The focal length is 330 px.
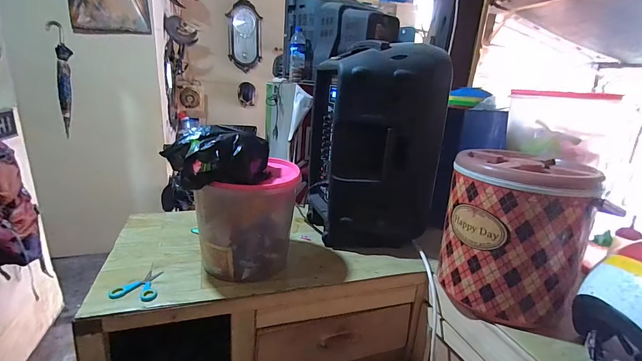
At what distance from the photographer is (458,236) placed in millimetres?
716

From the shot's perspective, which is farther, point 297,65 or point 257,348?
point 297,65

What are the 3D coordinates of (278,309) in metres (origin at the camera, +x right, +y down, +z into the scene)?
(-0.096, 0.293, 0.752)

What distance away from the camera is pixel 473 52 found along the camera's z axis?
1432 millimetres

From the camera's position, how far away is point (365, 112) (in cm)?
85.3

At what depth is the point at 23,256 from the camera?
4.860 feet

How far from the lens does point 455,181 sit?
2.397 feet

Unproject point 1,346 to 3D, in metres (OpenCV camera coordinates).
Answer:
(-1.542, 0.803, 1.596)

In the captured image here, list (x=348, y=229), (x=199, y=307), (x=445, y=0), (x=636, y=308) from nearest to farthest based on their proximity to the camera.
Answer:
(x=636, y=308)
(x=199, y=307)
(x=348, y=229)
(x=445, y=0)

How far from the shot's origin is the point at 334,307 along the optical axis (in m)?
0.79

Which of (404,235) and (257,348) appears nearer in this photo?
(257,348)

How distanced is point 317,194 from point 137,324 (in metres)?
0.61

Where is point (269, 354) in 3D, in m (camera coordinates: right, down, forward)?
(-0.118, 0.403, 0.764)

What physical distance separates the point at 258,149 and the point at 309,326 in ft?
1.42

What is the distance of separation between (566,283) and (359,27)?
1.14 meters

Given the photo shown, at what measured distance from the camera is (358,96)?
0.84 m

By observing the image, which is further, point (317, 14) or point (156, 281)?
point (317, 14)

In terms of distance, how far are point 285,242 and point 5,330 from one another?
1810mm

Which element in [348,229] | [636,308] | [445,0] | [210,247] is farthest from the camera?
[445,0]

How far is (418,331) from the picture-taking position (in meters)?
0.91

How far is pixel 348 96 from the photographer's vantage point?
0.84m

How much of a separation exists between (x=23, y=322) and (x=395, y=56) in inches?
89.94

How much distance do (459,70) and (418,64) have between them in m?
0.75
